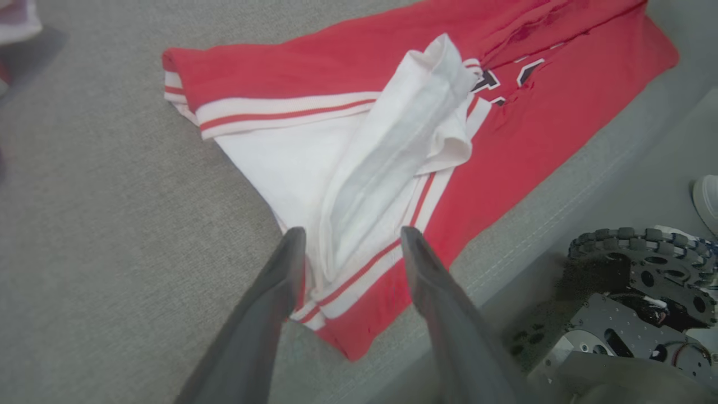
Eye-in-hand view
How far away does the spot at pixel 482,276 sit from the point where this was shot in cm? In camera coordinates, the spot at pixel 482,276 has a depth of 17.4 centimetres.
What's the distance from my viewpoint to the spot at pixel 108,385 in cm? Measured from the camera, the spot at pixel 108,385 is 11.7 centimetres away.
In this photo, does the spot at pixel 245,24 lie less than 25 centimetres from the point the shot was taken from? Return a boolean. true
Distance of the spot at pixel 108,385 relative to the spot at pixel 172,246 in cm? A straight line from the spot at pixel 172,246 to the spot at pixel 108,385 would be 6.5 centimetres long.
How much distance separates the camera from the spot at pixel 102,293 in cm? In this image, the depth of the spot at pixel 102,293 is roughly 12.6 centimetres.
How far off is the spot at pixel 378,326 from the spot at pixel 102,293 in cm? The segment joining the spot at pixel 102,293 and the spot at pixel 378,326 has a length of 13.4 centimetres.
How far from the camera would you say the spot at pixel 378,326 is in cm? The scene depth at the spot at pixel 378,326 is 14.5 centimetres.
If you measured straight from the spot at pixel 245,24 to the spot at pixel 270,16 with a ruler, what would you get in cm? As the crow flies, the spot at pixel 245,24 to the spot at pixel 270,16 is 1.8 centimetres.
